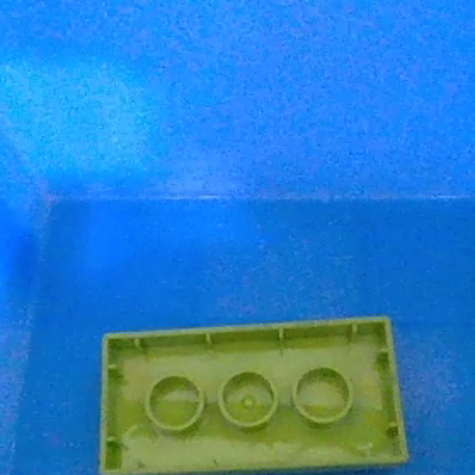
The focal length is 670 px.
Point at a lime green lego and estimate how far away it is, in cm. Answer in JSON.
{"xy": [302, 394], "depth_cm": 15.1}
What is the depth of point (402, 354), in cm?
15.7
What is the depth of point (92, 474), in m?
0.16
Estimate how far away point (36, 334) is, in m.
0.17
